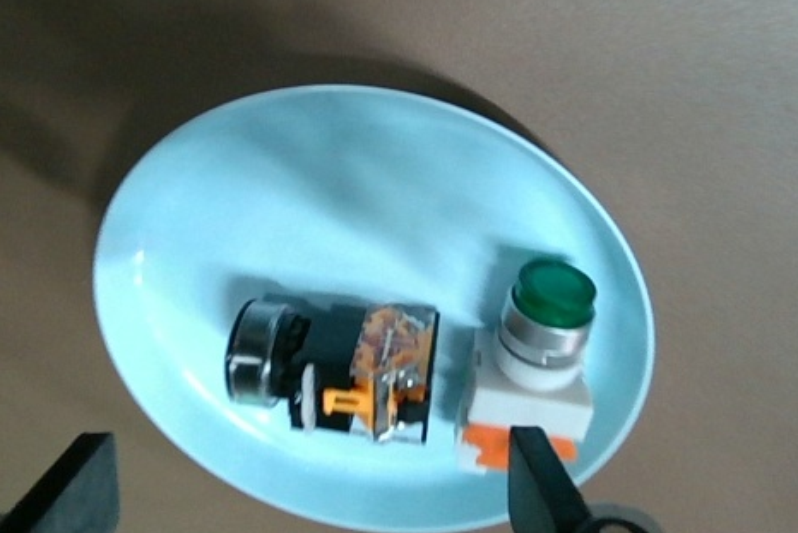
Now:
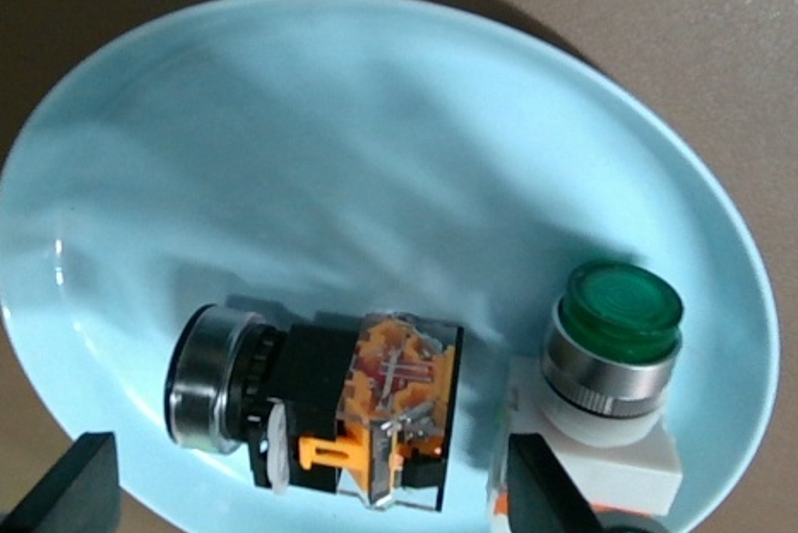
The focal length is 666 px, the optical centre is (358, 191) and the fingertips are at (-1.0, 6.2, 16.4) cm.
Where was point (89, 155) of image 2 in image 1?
[168, 193]
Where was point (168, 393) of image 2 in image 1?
[228, 363]
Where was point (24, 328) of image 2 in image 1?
[111, 318]
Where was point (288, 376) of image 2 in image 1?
[314, 345]
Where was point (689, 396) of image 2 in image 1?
[603, 357]
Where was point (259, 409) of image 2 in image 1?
[294, 371]
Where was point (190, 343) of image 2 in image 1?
[242, 327]
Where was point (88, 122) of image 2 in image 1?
[170, 170]
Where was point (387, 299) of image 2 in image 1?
[384, 293]
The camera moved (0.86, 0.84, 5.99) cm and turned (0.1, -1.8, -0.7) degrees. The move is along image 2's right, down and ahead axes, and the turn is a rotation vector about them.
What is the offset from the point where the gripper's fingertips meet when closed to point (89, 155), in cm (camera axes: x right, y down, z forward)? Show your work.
In image 1: (168, 193)
Lens distortion: small
With the camera's turn undone = (168, 193) rotated by (-0.1, 1.8, 0.7) degrees = (190, 192)
Parallax in x = 190 − 89 = 101 px
Pixels from centre = 190 − 358 = -168 px
Depth = (focal length × move right − pixels from centre × move ahead) / parallax = (666 × 0.86 − (-168) × 5.99) / 101 = (572.76 − (-1006.32)) / 101 = 1579.08 / 101 = 15.6 cm
Right of the camera = (x − centre x) × depth / focal length = (89 − 358) × 15.6 / 666 = -6.3 cm
Down from the camera = (y − centre y) × depth / focal length = (155 − 191) × 15.6 / 666 = -0.8 cm
From the fingertips = (right, down, depth) − fingertips = (-6.3, -0.8, 15.6) − (-1.0, 6.2, 16.4) = (-5.3, -7.0, -0.8) cm
If I closed now, would that point be between the fingertips? no
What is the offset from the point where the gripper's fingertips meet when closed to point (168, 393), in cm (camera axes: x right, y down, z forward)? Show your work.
In image 1: (228, 363)
Lens distortion: small
With the camera's turn undone = (228, 363) rotated by (-0.1, 1.8, 0.7) degrees = (247, 362)
Parallax in x = 247 − 168 = 79 px
Pixels from centre = 247 − 358 = -111 px
Depth = (focal length × move right − pixels from centre × move ahead) / parallax = (666 × 0.86 − (-111) × 5.99) / 79 = (572.76 − (-664.89)) / 79 = 1237.65 / 79 = 15.7 cm
Right of the camera = (x − centre x) × depth / focal length = (168 − 358) × 15.7 / 666 = -4.5 cm
Down from the camera = (y − centre y) × depth / focal length = (393 − 191) × 15.7 / 666 = 4.8 cm
From the fingertips = (right, down, depth) − fingertips = (-4.5, 4.8, 15.7) − (-1.0, 6.2, 16.4) = (-3.5, -1.4, -0.7) cm
If I closed now, would that point be between the fingertips? maybe
